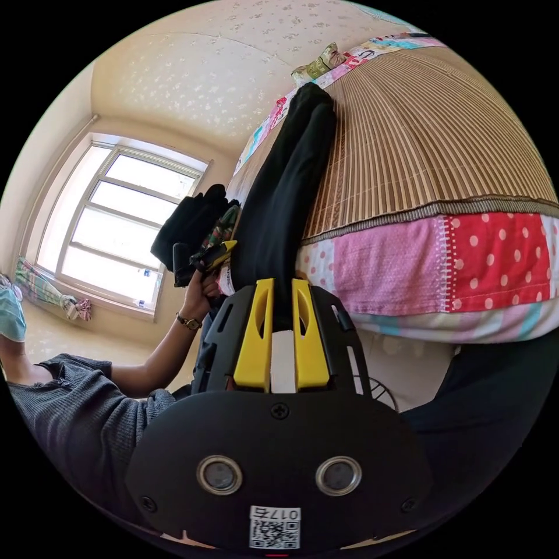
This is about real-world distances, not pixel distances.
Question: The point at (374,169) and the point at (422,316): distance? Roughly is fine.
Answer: 14 cm

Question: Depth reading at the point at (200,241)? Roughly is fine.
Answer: 50 cm

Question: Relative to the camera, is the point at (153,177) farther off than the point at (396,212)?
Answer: yes

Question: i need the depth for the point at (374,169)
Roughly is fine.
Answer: 12 cm

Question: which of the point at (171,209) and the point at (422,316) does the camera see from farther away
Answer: the point at (171,209)

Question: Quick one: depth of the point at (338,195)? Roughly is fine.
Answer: 16 cm

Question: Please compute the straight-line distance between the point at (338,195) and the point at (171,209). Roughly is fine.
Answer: 185 cm

